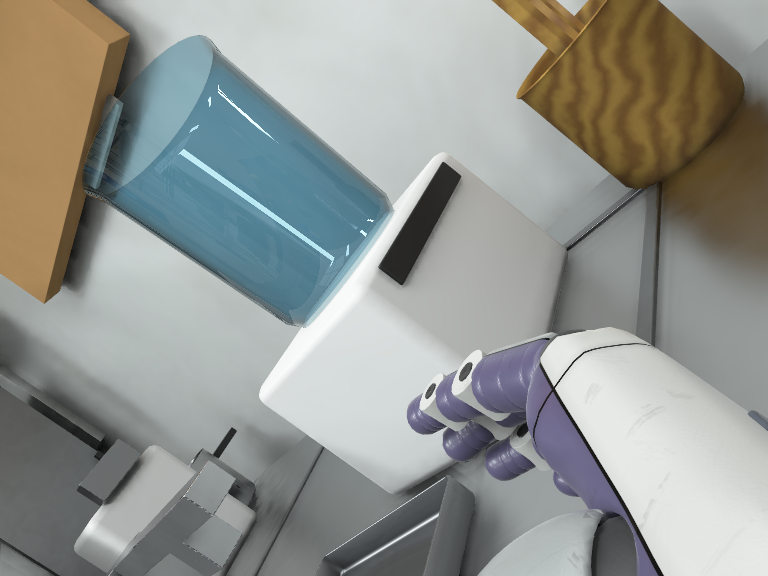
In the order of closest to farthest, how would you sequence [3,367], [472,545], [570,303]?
1. [472,545]
2. [570,303]
3. [3,367]

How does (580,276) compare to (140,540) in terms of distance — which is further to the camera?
(140,540)

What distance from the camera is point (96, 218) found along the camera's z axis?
1510 mm

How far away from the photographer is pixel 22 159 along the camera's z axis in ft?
4.419

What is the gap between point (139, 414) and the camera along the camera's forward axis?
207.0 cm

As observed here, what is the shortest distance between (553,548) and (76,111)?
1.331 meters

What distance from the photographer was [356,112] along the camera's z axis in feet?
3.531

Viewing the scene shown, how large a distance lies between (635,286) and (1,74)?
124.7cm

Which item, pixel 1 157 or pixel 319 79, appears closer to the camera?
pixel 319 79

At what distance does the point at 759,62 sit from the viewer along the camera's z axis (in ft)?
2.257

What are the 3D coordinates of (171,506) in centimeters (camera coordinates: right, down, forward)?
(-24.8, 25.5, 71.6)

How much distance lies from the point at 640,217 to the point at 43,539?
1.965 metres

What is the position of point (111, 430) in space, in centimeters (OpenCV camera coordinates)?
(-98.9, 51.7, 222.5)

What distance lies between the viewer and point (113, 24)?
110.8 cm

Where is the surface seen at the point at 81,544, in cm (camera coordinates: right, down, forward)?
(-64.2, 54.5, 130.2)

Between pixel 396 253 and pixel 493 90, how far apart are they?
0.482m

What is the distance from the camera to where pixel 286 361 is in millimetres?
678

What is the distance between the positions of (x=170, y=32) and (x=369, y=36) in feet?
1.276

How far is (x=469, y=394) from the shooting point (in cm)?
17.7

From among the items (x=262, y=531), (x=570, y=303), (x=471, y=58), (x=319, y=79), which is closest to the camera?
(x=570, y=303)

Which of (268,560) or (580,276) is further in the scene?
(268,560)

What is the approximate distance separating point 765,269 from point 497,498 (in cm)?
29.2

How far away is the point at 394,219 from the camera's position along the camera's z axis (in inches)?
26.08
